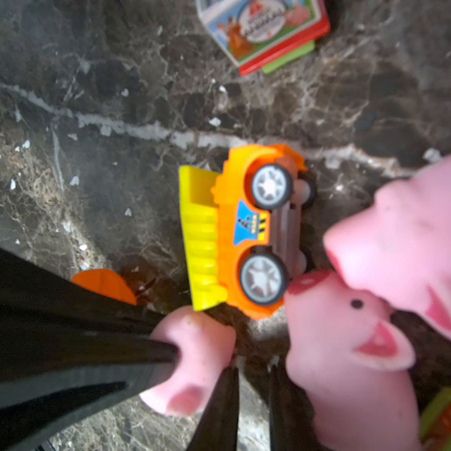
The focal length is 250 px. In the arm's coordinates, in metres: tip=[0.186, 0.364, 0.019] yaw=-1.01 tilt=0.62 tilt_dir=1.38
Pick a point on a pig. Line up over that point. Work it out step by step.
Pig: pixel (198, 352)
Where the gripper would land: (259, 366)
Offset right in the image ≈ -0.012 m
Offset up in the image ≈ 0.012 m
Image right, in the arm's axes = (cos(yaw), sin(yaw)) = (cos(-1.01), sin(-1.01)) = (0.532, -0.847)
Image up, in the arm's axes = (-sin(yaw), cos(yaw)) = (0.847, 0.532)
Move = offset right × image right + offset up × image up = -0.012 × (0.532, -0.847) + 0.012 × (0.847, 0.532) = (0.004, 0.017) m
Goal = tip + move = (0.186, 0.364) + (0.004, 0.017) = (0.190, 0.381) m
Distance to move = √(0.004² + 0.017²) = 0.017 m
Already lined up (within 0.02 m)? 0.017 < 0.02, so yes
